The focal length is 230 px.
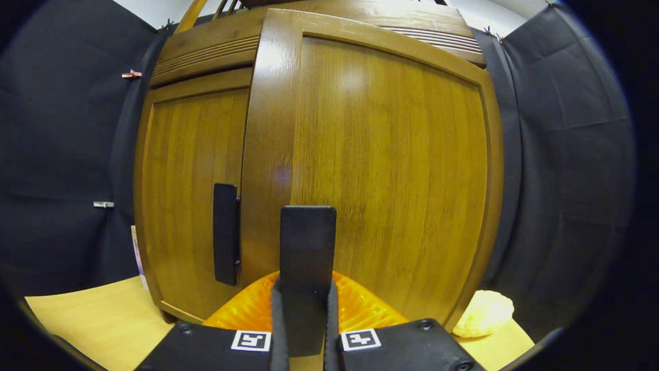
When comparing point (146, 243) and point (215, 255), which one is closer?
point (215, 255)

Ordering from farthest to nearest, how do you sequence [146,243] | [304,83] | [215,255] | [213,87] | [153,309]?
[153,309] → [146,243] → [213,87] → [215,255] → [304,83]

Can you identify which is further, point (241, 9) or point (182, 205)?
point (241, 9)

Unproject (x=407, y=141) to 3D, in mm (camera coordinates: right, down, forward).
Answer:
(62, -38, 166)

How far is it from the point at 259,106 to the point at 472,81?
0.717ft

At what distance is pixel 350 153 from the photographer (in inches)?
6.17

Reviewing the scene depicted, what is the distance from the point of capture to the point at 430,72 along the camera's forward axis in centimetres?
16.7

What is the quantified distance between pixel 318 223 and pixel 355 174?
6.1cm

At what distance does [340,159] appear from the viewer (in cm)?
15.5

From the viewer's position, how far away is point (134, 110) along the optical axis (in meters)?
0.664

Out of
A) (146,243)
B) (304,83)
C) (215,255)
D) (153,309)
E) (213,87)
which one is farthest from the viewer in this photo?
(153,309)

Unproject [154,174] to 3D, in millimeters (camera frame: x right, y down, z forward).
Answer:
(-278, -15, 280)

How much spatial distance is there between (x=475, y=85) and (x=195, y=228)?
16.21 inches

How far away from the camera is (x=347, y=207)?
15.9cm

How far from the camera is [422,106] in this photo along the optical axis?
16.8 centimetres

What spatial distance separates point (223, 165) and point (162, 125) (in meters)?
0.153

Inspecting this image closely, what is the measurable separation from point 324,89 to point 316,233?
0.368ft

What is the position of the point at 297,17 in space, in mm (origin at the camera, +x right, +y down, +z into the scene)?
(-21, -155, 134)

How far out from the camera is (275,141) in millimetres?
142

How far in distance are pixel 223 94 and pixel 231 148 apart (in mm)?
93

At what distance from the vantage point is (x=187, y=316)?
296 millimetres

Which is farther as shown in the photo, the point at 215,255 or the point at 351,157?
the point at 215,255

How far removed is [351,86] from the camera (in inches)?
6.01
